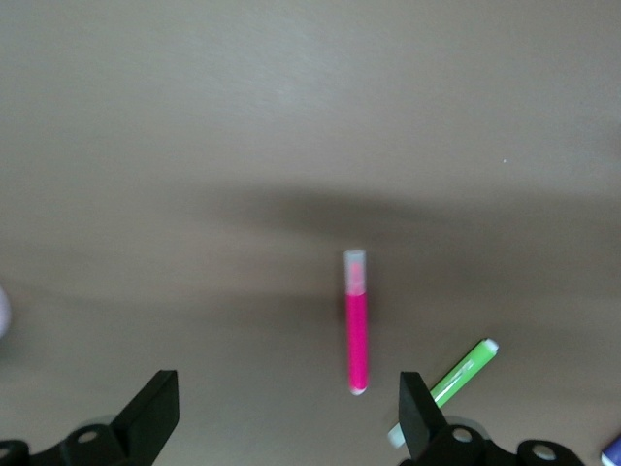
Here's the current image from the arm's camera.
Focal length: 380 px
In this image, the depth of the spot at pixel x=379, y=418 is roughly 354 mm.
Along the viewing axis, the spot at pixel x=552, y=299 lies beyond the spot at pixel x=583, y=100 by 43 mm.
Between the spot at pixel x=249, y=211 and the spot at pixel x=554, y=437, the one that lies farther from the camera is the spot at pixel x=554, y=437.
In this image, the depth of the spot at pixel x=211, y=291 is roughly 317 mm.
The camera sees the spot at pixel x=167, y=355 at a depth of 333 mm.
